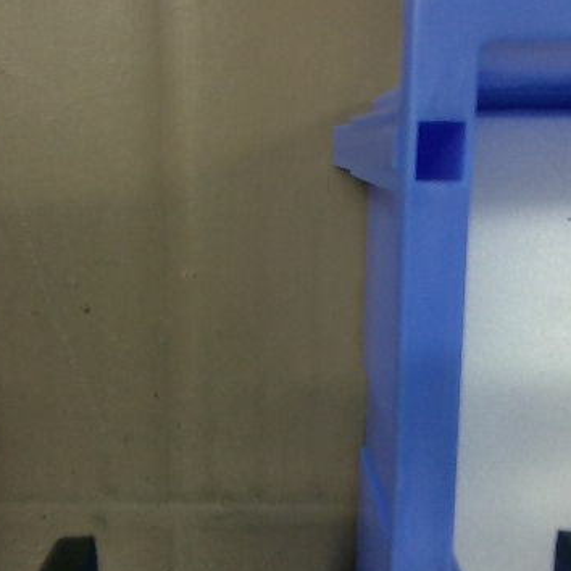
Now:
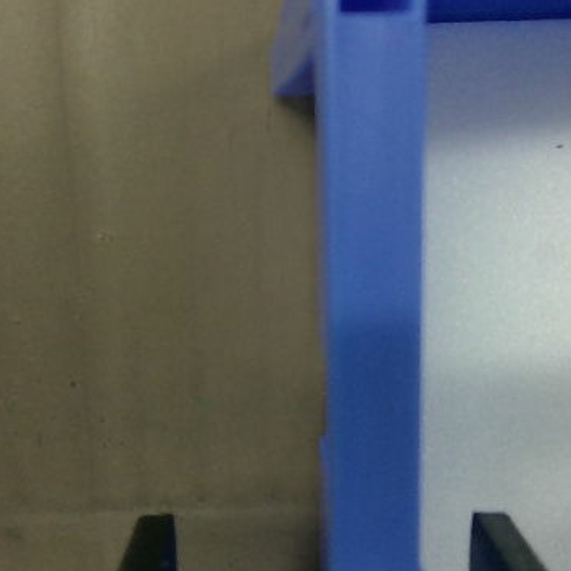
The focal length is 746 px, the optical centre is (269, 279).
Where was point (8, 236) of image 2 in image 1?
[110, 272]
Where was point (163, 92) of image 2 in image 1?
[244, 160]
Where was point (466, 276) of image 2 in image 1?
[488, 320]
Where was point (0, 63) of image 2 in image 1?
[112, 132]
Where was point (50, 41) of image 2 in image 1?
[154, 115]
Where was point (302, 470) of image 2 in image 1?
[343, 475]
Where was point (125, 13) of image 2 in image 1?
[216, 95]
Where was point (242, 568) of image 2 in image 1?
[289, 555]
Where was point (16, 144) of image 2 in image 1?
[121, 197]
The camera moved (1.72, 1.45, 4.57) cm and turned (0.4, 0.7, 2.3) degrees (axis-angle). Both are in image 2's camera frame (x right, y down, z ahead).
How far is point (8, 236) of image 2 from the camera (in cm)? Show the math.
Match in image 1: (110, 272)
Lens distortion: small
Corrected for the turn = (110, 272) rotated by (-0.4, -0.7, -2.3) degrees = (100, 284)
Disparity in x = 100 - 8 = 92 px
Pixels from centre = 100 - 269 = -169 px
Depth = (focal length * move right - pixels from centre * move ahead) / disparity = (746 * 1.72 - (-169) * 4.57) / 92 = (1283.12 - (-772.33)) / 92 = 2055.45 / 92 = 22.3 cm
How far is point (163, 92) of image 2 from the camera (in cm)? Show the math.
Match in image 1: (244, 160)
Lens distortion: small
Corrected for the turn = (244, 160) rotated by (-0.4, -0.7, -2.3) degrees = (230, 167)
Disparity in y = 167 - 92 = 75 px
Pixels from centre = 167 - 279 = -112 px
Depth = (focal length * move down - pixels from centre * move ahead) / disparity = (746 * 1.45 - (-112) * 4.57) / 75 = (1081.7 - (-511.84)) / 75 = 1593.54 / 75 = 21.2 cm
